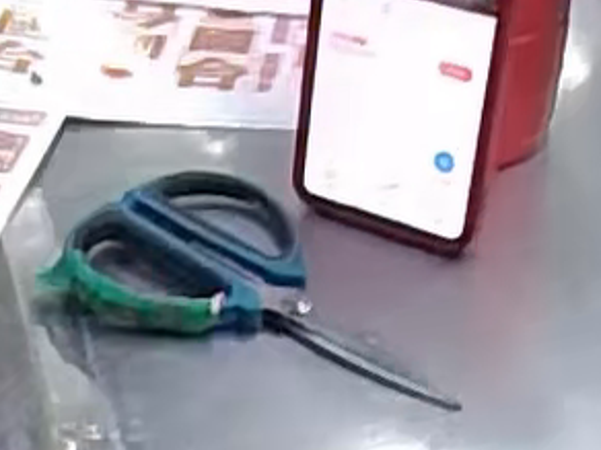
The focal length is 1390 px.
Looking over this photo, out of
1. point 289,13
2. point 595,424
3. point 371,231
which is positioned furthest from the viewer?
point 289,13

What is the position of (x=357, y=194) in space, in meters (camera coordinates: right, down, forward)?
(0.023, -0.012, 0.558)

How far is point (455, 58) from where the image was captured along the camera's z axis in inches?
20.52

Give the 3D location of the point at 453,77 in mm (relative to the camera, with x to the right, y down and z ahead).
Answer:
(58, -56, 524)

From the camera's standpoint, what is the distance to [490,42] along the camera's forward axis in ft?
1.69

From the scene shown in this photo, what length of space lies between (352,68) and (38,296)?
0.496 ft

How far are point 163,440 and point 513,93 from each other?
19.7 cm

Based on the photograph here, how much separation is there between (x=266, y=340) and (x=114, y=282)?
0.06 metres

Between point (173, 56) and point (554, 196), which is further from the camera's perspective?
point (173, 56)

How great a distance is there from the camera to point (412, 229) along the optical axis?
0.56 meters

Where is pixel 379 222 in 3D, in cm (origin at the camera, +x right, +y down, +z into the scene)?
(3.2, -0.1, 55.9)

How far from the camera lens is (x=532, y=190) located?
0.60 metres

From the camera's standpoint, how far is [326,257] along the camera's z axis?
569 millimetres

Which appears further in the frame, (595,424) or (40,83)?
(40,83)

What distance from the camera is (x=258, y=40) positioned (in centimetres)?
70.4

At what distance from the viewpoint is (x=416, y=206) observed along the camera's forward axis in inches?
21.68

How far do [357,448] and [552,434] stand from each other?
6.6 cm

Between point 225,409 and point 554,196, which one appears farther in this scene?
point 554,196

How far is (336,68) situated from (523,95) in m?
0.08

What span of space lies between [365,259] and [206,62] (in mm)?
168

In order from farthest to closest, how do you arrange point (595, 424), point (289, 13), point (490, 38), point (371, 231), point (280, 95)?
point (289, 13) → point (280, 95) → point (371, 231) → point (490, 38) → point (595, 424)

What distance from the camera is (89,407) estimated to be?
18.88 inches

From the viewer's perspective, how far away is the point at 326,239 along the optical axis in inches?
22.43
